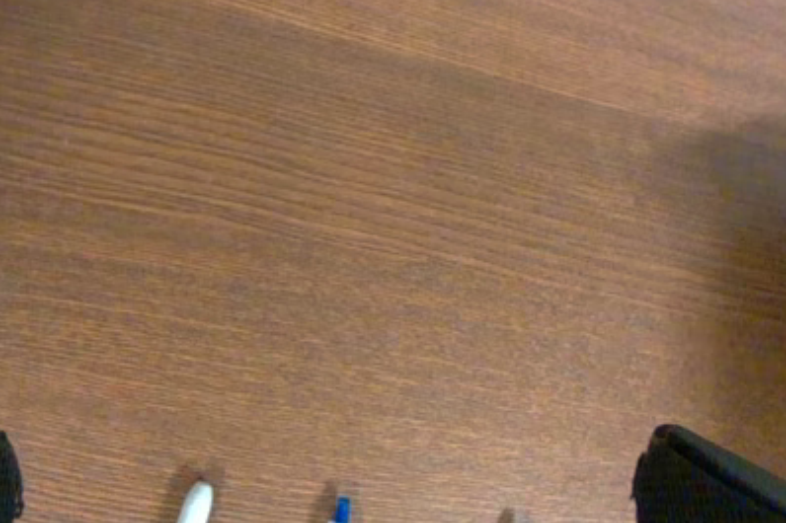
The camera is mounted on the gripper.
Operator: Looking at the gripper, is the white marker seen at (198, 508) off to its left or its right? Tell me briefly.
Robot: To center on the white marker seen at (198, 508), the arm must translate left.
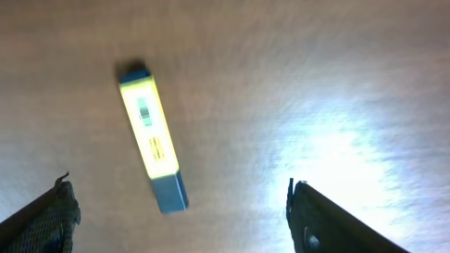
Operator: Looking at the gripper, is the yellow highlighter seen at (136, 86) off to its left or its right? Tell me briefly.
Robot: To center on the yellow highlighter seen at (136, 86), the arm must translate left.
